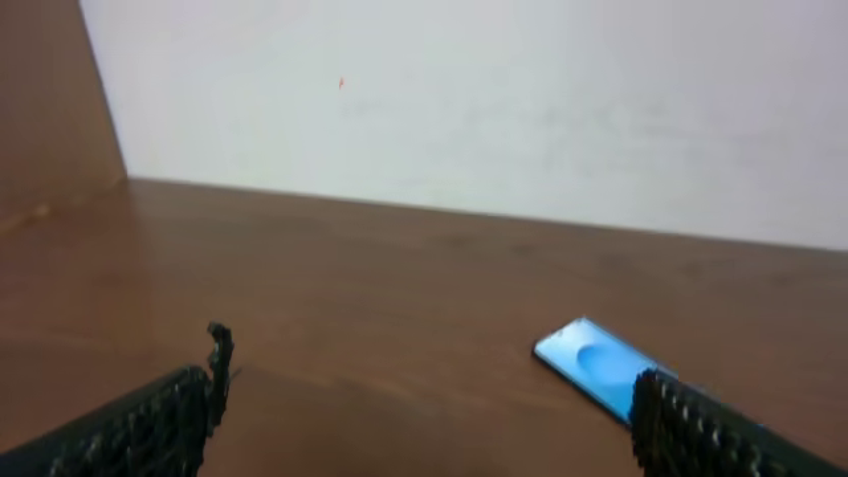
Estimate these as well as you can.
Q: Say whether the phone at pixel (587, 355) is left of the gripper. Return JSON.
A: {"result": false}
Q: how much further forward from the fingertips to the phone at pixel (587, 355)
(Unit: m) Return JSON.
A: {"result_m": 0.210}
